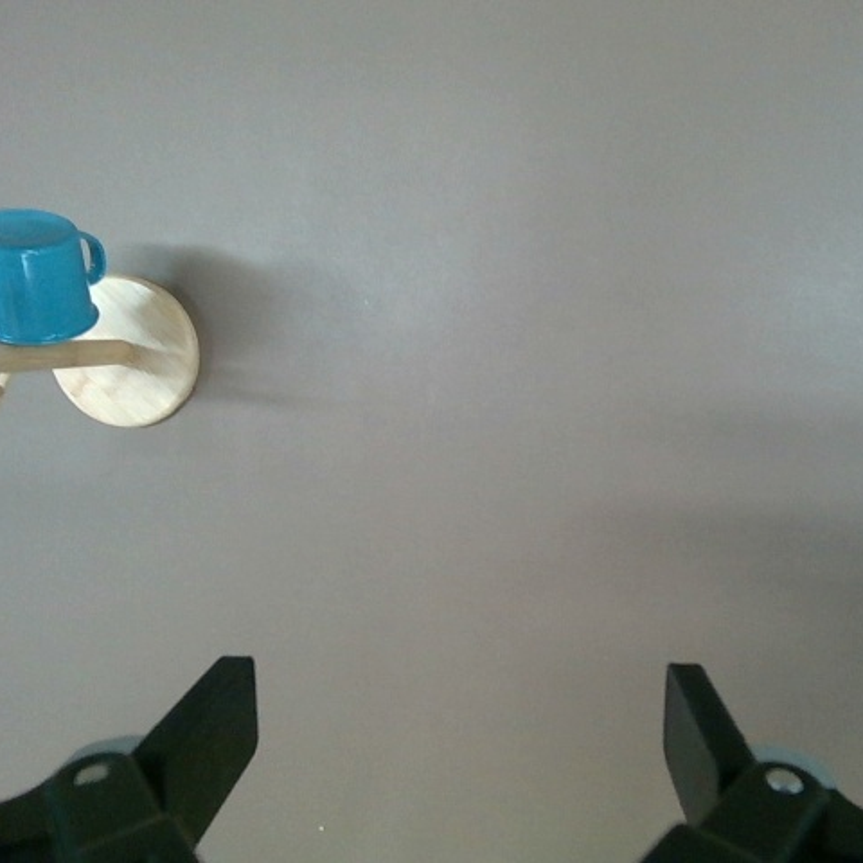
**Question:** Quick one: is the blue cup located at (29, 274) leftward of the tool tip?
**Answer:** yes

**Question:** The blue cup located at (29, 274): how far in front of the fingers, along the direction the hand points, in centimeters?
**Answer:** 29.6

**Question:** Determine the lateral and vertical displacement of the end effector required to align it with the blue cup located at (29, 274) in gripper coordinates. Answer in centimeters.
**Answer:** 29.8 to the left / 14.4 up

